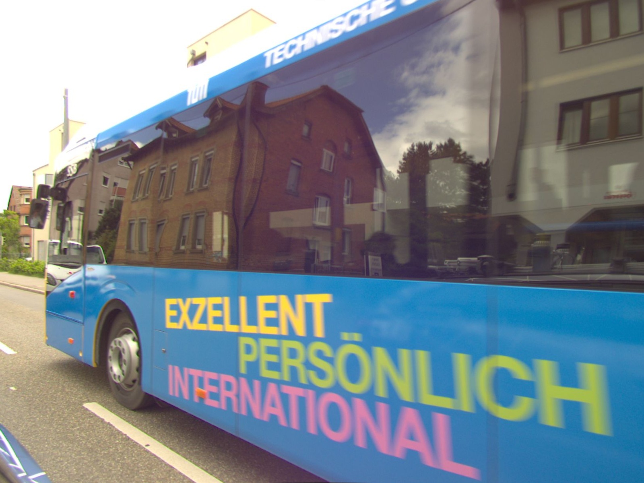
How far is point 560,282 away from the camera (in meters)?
3.56

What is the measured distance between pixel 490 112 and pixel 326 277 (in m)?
2.39

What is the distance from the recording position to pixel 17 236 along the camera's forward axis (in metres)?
50.3

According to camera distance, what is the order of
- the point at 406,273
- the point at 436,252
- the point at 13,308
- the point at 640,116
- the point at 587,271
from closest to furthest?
the point at 587,271 < the point at 640,116 < the point at 436,252 < the point at 406,273 < the point at 13,308

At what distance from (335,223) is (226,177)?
3.42ft

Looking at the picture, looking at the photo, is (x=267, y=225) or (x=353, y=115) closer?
(x=353, y=115)

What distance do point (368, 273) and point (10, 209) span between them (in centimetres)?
9444

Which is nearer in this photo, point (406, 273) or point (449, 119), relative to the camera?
point (449, 119)

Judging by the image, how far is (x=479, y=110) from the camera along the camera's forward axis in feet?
8.15

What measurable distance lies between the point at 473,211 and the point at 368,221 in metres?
0.51

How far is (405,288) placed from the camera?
4.46 m

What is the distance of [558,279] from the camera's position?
3575 millimetres

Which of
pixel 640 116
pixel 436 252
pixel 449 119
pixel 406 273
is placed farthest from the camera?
pixel 406 273

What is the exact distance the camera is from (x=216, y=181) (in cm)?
316

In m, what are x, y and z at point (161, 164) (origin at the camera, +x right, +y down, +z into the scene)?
(-1.62, -0.75, 4.04)

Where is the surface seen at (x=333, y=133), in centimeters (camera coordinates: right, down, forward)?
(6, -57, 218)

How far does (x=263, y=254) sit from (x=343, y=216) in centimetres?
150

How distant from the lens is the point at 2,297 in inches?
551

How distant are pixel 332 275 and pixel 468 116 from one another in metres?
2.17

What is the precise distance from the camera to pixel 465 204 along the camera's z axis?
1686 millimetres

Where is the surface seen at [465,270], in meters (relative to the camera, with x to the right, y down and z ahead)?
(0.74, 0.15, 2.08)

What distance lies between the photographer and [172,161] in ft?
14.0
